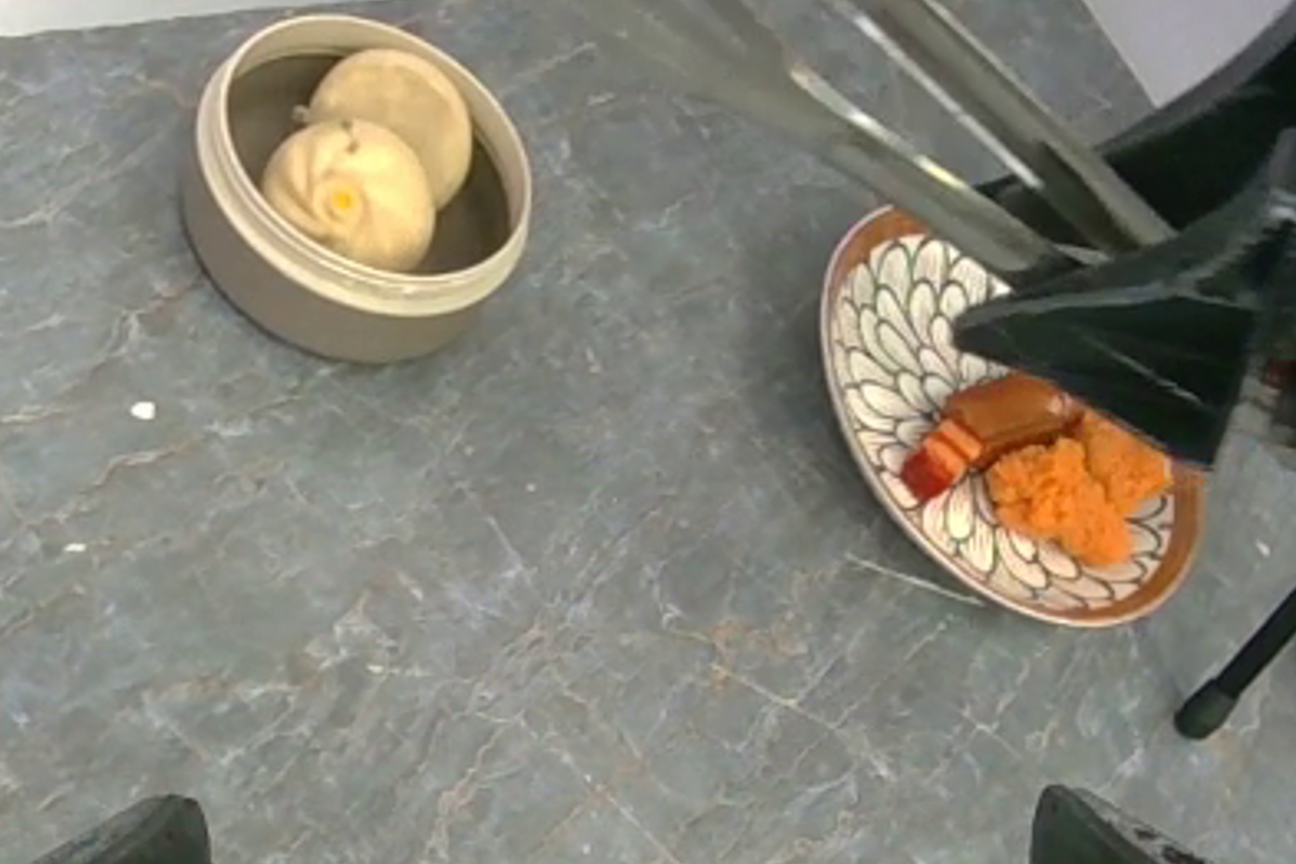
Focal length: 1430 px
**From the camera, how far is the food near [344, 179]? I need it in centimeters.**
47.0

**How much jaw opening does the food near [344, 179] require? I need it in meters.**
0.056

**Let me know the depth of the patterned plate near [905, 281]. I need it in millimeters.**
635

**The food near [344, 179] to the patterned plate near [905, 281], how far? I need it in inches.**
10.7

